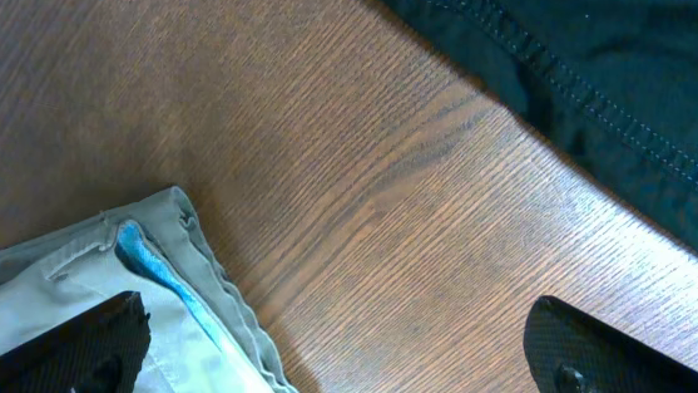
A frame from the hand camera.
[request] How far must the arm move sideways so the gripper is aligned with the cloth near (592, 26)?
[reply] 108 mm right, more or less.
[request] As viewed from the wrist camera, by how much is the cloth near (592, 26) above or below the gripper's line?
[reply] 54 mm up.
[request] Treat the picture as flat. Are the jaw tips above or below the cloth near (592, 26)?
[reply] The jaw tips appear below the cloth near (592, 26) in the picture.
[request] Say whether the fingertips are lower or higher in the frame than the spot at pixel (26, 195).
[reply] In the frame, the fingertips appear lower than the spot at pixel (26, 195).
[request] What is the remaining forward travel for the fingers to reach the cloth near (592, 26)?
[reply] 109 mm forward.
